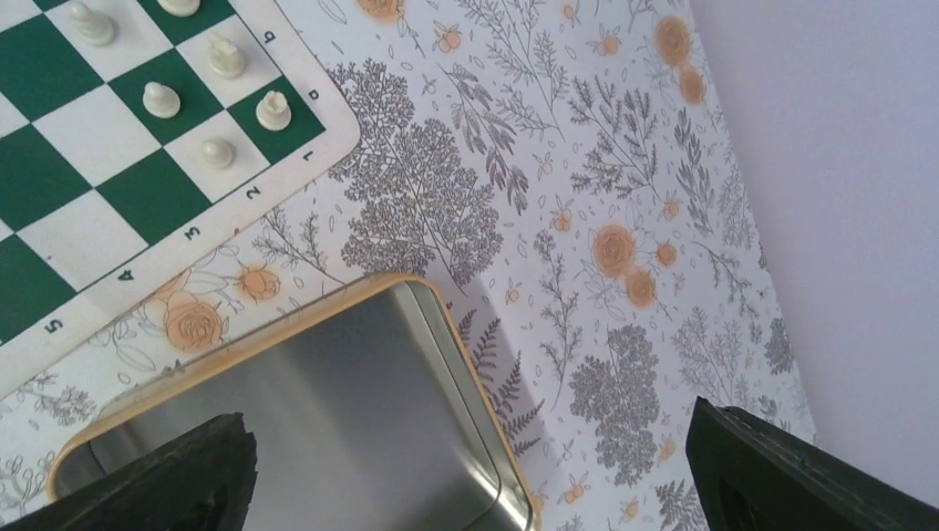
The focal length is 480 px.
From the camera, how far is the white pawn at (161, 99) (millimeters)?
237mm
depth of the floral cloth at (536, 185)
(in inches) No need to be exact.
13in
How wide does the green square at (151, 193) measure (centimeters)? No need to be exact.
4cm
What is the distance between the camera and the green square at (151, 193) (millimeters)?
241mm
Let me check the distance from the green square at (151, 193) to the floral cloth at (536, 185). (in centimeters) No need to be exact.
23cm
